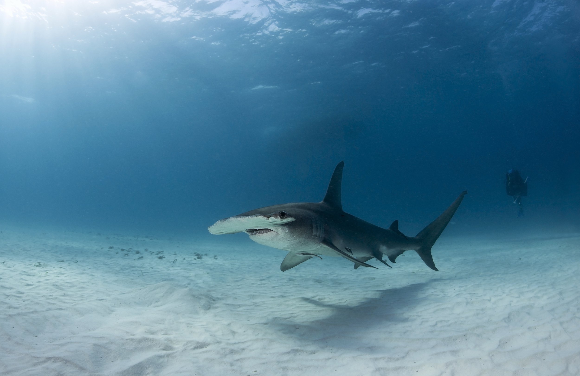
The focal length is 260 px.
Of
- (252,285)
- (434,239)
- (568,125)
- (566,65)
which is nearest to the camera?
(434,239)

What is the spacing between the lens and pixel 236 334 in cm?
417

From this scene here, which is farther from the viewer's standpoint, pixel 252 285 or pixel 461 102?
pixel 461 102

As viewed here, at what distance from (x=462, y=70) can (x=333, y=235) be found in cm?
3505

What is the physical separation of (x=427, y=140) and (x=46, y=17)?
72.9 meters

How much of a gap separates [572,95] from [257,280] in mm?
64955

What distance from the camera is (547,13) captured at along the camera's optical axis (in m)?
22.3

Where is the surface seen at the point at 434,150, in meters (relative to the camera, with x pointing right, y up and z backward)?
(43.23, 11.27, -78.38)

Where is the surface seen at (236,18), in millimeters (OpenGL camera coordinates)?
(-4516, 14208, -21953)

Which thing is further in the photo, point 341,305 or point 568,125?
point 568,125

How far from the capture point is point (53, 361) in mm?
3078

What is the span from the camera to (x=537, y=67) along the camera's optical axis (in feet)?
107

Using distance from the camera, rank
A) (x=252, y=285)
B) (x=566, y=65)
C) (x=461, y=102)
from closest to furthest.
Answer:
(x=252, y=285), (x=566, y=65), (x=461, y=102)

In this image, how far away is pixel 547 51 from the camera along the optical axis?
93.1ft

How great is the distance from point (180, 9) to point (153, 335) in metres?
25.9

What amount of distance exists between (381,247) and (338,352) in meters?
2.72

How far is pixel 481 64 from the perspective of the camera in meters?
29.5

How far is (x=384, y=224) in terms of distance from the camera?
61.1 metres

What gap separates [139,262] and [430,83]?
35.8 meters

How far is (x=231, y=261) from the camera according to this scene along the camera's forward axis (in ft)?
44.8

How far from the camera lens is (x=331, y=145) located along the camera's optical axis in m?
56.5

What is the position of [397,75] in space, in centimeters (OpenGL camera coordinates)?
(1209, 1274, -2961)
